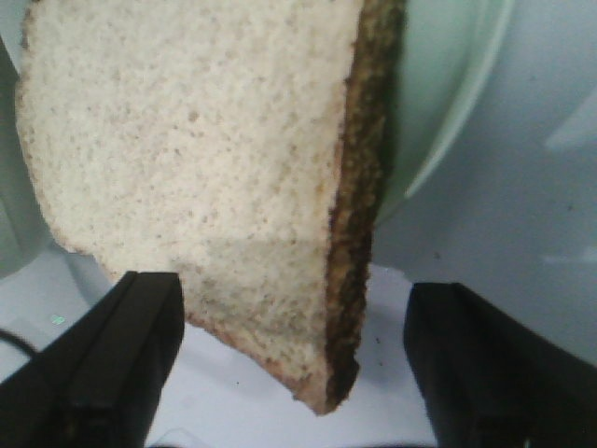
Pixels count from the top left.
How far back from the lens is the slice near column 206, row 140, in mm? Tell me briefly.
About 119 mm from the camera.
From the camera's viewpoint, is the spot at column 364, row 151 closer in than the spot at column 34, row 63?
yep
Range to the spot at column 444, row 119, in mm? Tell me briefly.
I'd say 105 mm.
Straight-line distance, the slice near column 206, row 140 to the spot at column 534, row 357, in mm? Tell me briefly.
Straight line: 87 mm.
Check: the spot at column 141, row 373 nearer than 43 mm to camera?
nope
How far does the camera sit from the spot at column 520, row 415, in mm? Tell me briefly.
About 72 mm.
